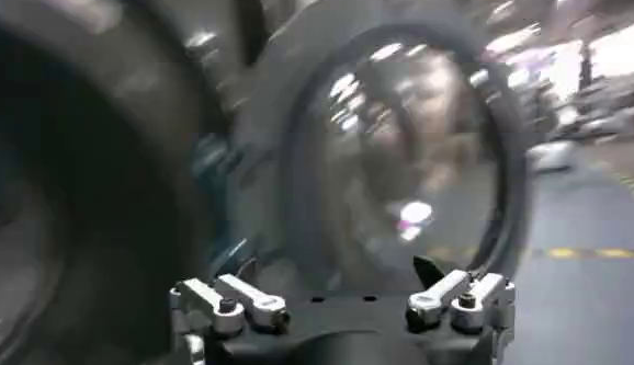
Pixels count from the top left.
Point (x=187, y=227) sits 14.8 in from the camera.
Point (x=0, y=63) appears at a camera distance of 11.2 in.
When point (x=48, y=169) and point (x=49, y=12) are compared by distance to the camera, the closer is point (x=49, y=12).
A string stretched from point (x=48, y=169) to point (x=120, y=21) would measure 5.8 in.
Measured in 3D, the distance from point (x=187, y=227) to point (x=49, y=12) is 8.5 in.
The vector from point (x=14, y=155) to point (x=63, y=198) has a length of 2.1 in.
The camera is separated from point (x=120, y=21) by 12.7 in.
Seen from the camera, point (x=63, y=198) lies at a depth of 13.4 in.
